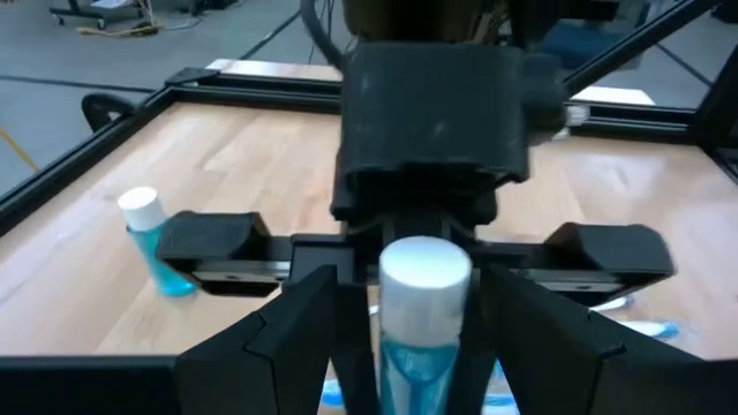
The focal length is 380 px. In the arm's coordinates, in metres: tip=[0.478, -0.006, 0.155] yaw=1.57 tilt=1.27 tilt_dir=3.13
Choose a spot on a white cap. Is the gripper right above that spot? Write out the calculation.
White cap: at (423, 263)
Spot straight below the gripper: (406, 276)
Error right in the picture ≈ 0.003 m
Error up in the picture ≈ -0.010 m, ignoring height (the point only appears above the landing spot because of the viewpoint)
Picture right, in the arm's axes = (cos(yaw), sin(yaw)) = (cos(1.57), sin(1.57)) = (0.001, 1.000)
Picture up, in the arm's axes = (-sin(yaw), cos(yaw)) = (-1.000, 0.001)
Move = error right * picture right + error up * picture up = 0.003 * (0.001, 1.000) + (-0.010) * (-1.000, 0.001) = (0.010, 0.003) m
New position = tip + move = (0.478, -0.006) + (0.010, 0.003) = (0.488, -0.003) m
Length of the move = sqrt(0.010^2 + 0.003^2) = 0.010 m
Lined up (within 0.02 m)? 0.010 < 0.02, so yes
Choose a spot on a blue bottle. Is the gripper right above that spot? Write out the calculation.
Blue bottle: at (140, 202)
Spot straight below the gripper: (406, 276)
Error right in the picture ≈ -0.155 m
Error up in the picture ≈ 0.115 m
Picture right, in the arm's axes = (cos(yaw), sin(yaw)) = (cos(1.57), sin(1.57)) = (0.001, 1.000)
Picture up, in the arm's axes = (-sin(yaw), cos(yaw)) = (-1.000, 0.001)
Move = error right * picture right + error up * picture up = -0.155 * (0.001, 1.000) + 0.115 * (-1.000, 0.001) = (-0.115, -0.155) m
New position = tip + move = (0.478, -0.006) + (-0.115, -0.155) = (0.363, -0.161) m
Length of the move = sqrt((-0.115)^2 + (-0.155)^2) = 0.193 m
Lined up (within 0.02 m)? 0.193 >= 0.02, so no
